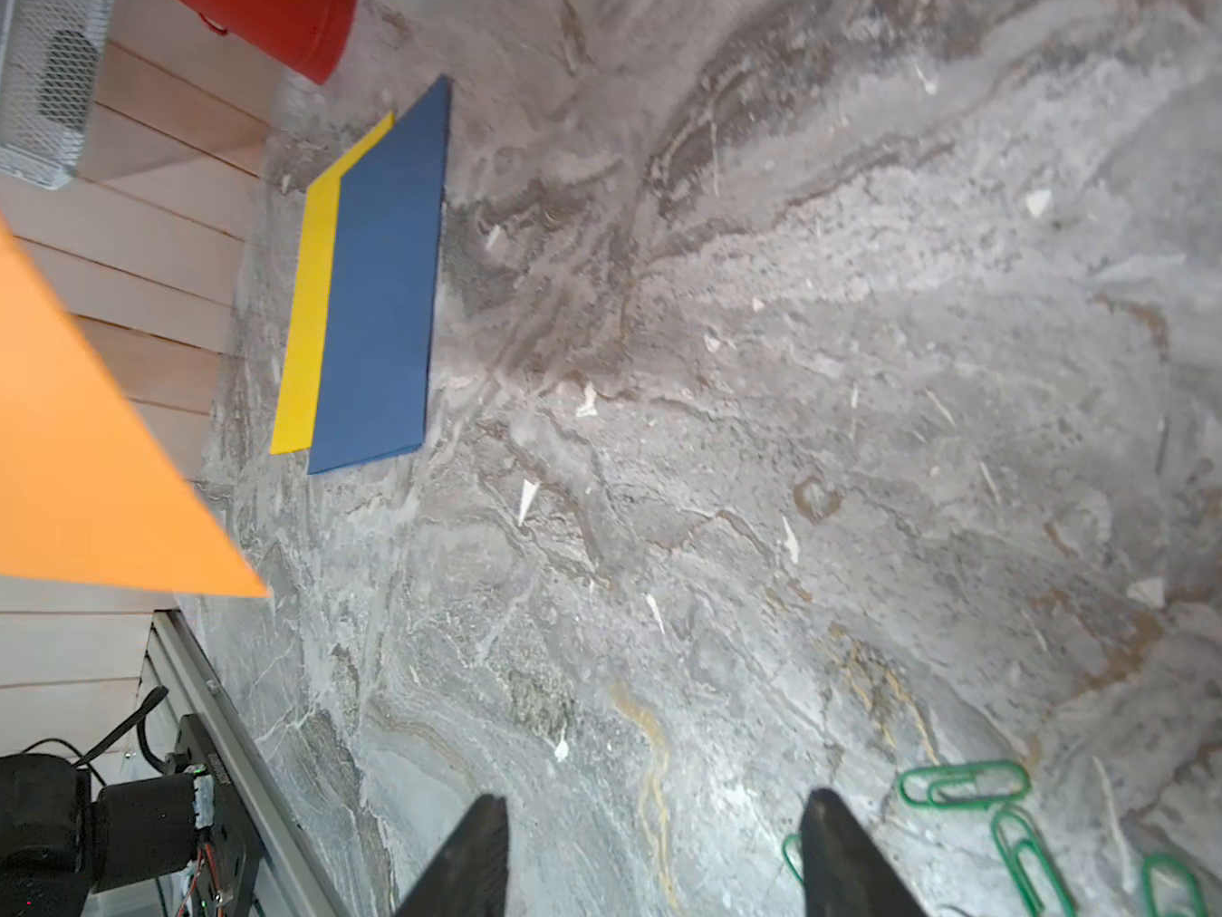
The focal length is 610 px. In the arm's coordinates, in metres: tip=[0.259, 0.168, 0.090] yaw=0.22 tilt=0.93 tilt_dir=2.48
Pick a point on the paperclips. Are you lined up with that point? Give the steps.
Paperclips: at (1037, 889)
Going straight down, the gripper lands at: (872, 746)
Error right in the image ≈ 0.034 m
Error up in the image ≈ -0.022 m
Image right, in the arm's axes = (cos(yaw), sin(yaw)) = (cos(0.22), sin(0.22)) = (0.976, 0.218)
Image up, in the arm's axes = (-sin(yaw), cos(yaw)) = (-0.218, 0.976)
Move = error right · image right + error up · image up = 0.034 · (0.976, 0.218) + (-0.022) · (-0.218, 0.976) = (0.038, -0.014) m
Target = tip + move = (0.259, 0.168) + (0.038, -0.014) = (0.297, 0.154) m
Length of the move = √(0.038² + (-0.014)²) = 0.040 m
Lined up (within 0.02 m)? 0.040 ≥ 0.02, so no
